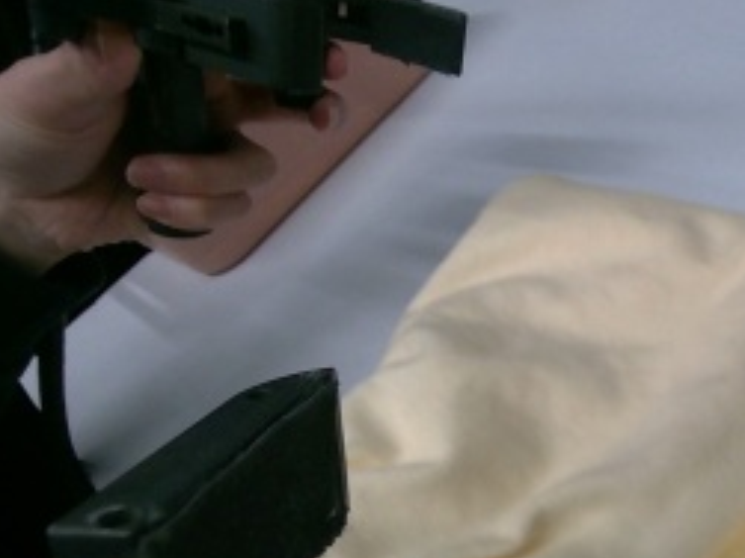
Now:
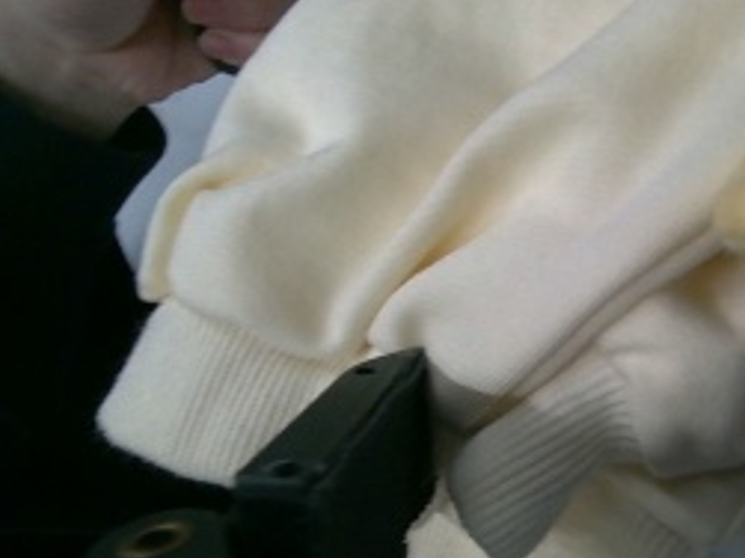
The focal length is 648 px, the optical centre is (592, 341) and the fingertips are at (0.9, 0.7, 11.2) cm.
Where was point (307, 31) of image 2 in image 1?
[416, 380]
